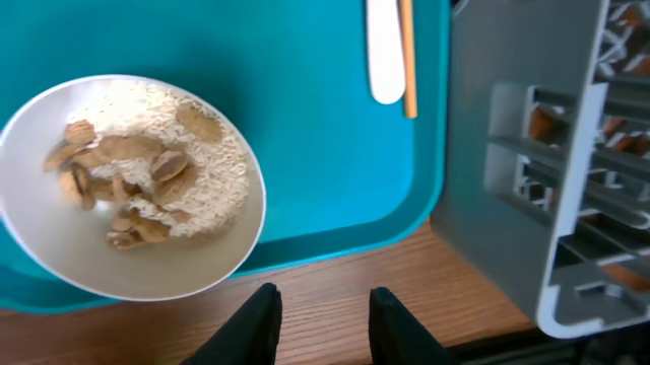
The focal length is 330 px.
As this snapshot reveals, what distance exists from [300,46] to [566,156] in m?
0.143

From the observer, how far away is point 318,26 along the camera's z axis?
0.186 meters

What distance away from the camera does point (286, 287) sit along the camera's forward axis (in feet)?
0.849

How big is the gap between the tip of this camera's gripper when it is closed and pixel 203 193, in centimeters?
12.1

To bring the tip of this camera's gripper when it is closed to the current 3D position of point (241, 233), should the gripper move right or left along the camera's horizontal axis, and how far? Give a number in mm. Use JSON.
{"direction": "left", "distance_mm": 48}

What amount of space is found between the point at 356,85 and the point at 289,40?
0.048 m

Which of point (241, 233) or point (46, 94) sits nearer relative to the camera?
point (46, 94)

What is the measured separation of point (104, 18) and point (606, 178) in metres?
0.346

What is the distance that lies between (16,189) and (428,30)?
22.5 cm

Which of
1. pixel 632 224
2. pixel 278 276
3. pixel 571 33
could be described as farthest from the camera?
pixel 278 276

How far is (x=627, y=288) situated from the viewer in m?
0.190

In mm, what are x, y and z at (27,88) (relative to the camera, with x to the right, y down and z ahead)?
(-158, -51, 173)

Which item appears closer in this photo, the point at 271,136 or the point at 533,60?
the point at 533,60

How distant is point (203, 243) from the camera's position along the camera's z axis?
0.202 metres

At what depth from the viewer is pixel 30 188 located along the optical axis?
0.158 m

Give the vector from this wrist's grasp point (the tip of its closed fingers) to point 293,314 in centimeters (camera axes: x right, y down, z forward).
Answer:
(-2.6, 7.4, 17.4)

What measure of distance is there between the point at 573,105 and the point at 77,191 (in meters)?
0.236

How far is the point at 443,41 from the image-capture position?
0.187m

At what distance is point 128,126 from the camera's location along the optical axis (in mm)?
170

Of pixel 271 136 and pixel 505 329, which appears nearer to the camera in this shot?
pixel 271 136

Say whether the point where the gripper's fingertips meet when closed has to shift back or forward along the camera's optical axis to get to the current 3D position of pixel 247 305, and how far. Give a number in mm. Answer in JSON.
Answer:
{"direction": "back", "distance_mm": 18}

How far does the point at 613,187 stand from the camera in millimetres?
256

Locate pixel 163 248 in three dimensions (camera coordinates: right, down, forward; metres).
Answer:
(-0.098, 0.039, 0.198)

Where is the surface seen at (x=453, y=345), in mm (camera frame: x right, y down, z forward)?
(124, 158, 319)

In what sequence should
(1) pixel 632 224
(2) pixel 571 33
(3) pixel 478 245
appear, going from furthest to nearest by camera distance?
(3) pixel 478 245, (1) pixel 632 224, (2) pixel 571 33

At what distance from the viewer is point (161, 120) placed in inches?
6.77

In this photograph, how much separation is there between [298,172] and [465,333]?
236 mm
